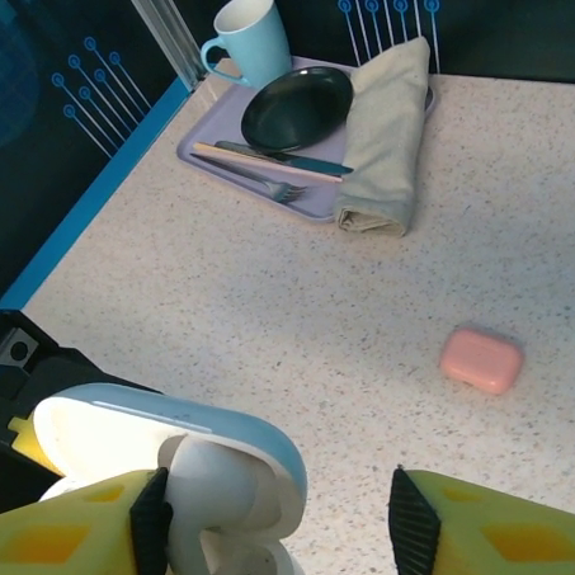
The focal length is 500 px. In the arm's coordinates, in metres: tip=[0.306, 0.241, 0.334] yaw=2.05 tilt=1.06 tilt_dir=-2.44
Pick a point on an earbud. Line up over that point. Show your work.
Earbud: at (208, 495)
Spot straight below the gripper: (280, 494)
Gap right in the image ≈ -0.008 m
Gap up in the image ≈ -0.002 m
Image right, in the arm's axes = (cos(yaw), sin(yaw)) = (cos(2.05), sin(2.05)) = (-0.461, 0.887)
Image up, in the arm's axes = (-sin(yaw), cos(yaw)) = (-0.887, -0.461)
Move = gap right × image right + gap up × image up = -0.008 × (-0.461, 0.887) + (-0.002) × (-0.887, -0.461) = (0.005, -0.006) m
New position = tip + move = (0.306, 0.241) + (0.005, -0.006) = (0.311, 0.235) m
Length of the move = √(0.005² + (-0.006)²) = 0.008 m
Lined up before the move (within 0.02 m)? 0.008 < 0.02, so yes
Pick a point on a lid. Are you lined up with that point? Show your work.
Lid: at (170, 424)
Spot straight below the gripper: (280, 494)
Gap right in the image ≈ -0.014 m
Gap up in the image ≈ 0.010 m
Image right, in the arm's axes = (cos(yaw), sin(yaw)) = (cos(2.05), sin(2.05)) = (-0.461, 0.887)
Image up, in the arm's axes = (-sin(yaw), cos(yaw)) = (-0.887, -0.461)
Move = gap right × image right + gap up × image up = -0.014 × (-0.461, 0.887) + 0.010 × (-0.887, -0.461) = (-0.002, -0.017) m
New position = tip + move = (0.306, 0.241) + (-0.002, -0.017) = (0.304, 0.224) m
Length of the move = √((-0.002)² + (-0.017)²) = 0.017 m
Lined up (within 0.02 m)? 0.017 < 0.02, so yes
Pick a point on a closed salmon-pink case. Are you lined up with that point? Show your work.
Closed salmon-pink case: at (482, 359)
Spot straight below the gripper: (280, 494)
Gap right in the image ≈ 0.058 m
Gap up in the image ≈ 0.157 m
Image right, in the arm's axes = (cos(yaw), sin(yaw)) = (cos(2.05), sin(2.05)) = (-0.461, 0.887)
Image up, in the arm's axes = (-sin(yaw), cos(yaw)) = (-0.887, -0.461)
Move = gap right × image right + gap up × image up = 0.058 × (-0.461, 0.887) + 0.157 × (-0.887, -0.461) = (-0.166, -0.021) m
New position = tip + move = (0.306, 0.241) + (-0.166, -0.021) = (0.140, 0.220) m
Length of the move = √((-0.166)² + (-0.021)²) = 0.167 m
Lined up (within 0.02 m)? 0.167 ≥ 0.02, so no
